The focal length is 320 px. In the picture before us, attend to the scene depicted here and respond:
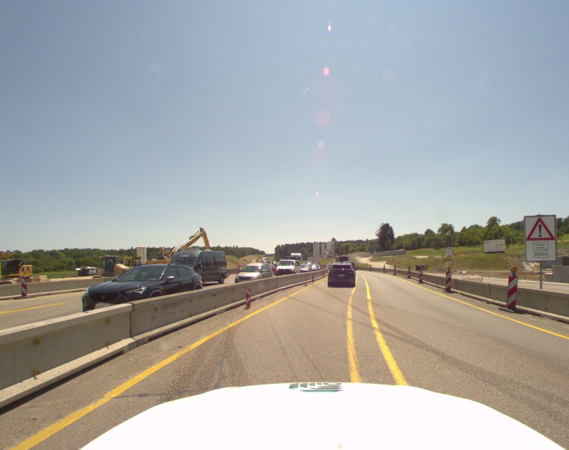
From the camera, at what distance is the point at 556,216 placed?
13.0m

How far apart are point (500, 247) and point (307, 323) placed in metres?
82.4

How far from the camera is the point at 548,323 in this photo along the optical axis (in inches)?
296

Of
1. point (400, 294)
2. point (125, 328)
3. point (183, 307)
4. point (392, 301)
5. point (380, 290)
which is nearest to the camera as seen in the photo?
point (125, 328)

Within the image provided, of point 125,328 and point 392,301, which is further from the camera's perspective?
point 392,301

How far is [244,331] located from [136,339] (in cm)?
211

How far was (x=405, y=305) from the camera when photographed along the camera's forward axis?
35.8 ft

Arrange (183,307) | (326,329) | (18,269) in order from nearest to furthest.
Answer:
(326,329) < (183,307) < (18,269)

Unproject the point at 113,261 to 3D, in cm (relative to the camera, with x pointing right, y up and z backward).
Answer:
(-1633, -363, -3252)

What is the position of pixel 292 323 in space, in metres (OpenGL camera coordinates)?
(0.23, -2.43, -7.86)

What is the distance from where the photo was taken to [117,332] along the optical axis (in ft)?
18.4

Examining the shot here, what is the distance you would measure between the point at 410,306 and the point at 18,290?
67.6 ft

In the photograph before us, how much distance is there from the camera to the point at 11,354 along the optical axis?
370 centimetres

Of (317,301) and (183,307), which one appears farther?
(317,301)

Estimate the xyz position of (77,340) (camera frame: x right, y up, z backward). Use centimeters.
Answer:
(-290, -162, -468)

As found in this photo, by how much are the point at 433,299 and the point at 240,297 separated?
809cm

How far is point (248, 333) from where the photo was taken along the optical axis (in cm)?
694

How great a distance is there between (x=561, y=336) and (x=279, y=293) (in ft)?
38.1

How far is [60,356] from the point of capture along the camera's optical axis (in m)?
4.37

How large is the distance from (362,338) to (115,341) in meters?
4.43

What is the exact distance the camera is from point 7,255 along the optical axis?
4047 cm

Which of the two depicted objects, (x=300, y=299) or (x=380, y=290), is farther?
(x=380, y=290)

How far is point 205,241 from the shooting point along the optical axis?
53862 mm
